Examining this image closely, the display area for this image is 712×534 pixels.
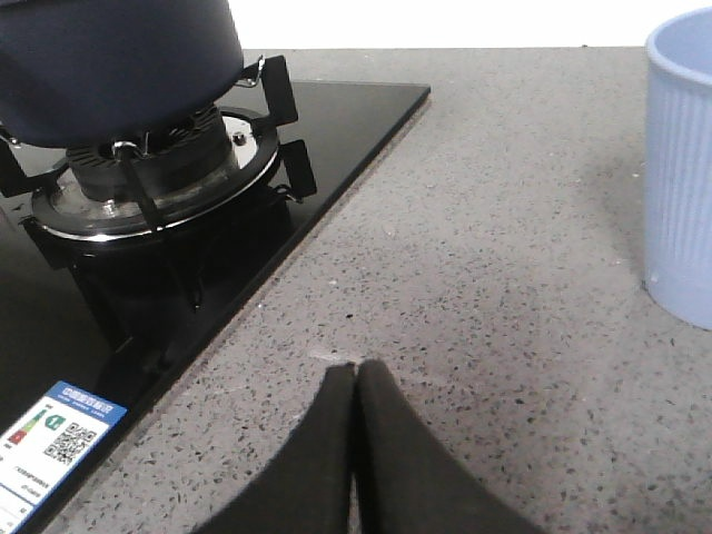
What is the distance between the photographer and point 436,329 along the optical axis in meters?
0.244

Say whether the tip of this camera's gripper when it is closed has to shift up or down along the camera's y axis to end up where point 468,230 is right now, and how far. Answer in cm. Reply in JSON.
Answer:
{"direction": "up", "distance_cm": 4.5}

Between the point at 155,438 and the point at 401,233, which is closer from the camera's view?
the point at 155,438

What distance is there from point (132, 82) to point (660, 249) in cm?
26.8

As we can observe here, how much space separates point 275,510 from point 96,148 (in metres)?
0.366

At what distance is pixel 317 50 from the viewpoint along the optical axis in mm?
596

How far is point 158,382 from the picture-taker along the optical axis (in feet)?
0.785

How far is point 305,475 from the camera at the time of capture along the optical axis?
73 millimetres

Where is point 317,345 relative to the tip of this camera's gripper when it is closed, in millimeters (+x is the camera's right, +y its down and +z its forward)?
(-20, 9, 132)

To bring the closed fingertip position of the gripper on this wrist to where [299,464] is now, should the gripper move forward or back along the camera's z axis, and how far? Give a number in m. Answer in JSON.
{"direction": "back", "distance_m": 0.042}

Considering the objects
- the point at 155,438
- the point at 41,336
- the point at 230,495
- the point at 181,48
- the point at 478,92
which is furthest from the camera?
the point at 478,92

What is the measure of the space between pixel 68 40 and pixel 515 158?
26.1 centimetres

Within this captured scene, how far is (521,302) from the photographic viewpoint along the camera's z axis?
249 millimetres

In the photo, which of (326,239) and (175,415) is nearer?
(175,415)

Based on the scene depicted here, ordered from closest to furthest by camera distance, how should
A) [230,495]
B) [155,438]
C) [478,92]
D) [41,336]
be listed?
[230,495] < [155,438] < [41,336] < [478,92]

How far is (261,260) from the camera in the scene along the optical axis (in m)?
0.296

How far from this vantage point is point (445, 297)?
26.0cm

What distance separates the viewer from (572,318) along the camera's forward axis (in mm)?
236

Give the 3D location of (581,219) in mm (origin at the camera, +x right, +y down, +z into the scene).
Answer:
(117, -19, 289)

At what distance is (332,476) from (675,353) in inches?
7.45

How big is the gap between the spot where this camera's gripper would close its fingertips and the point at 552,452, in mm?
105

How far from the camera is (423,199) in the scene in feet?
1.085

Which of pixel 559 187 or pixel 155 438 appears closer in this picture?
pixel 155 438

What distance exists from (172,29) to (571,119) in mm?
261

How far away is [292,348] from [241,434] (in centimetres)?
4.6

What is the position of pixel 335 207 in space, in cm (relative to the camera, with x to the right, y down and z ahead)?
(-1.6, -3.0, 34.0)

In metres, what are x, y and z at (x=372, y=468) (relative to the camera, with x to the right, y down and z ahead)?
(0.002, 0.031, 0.080)
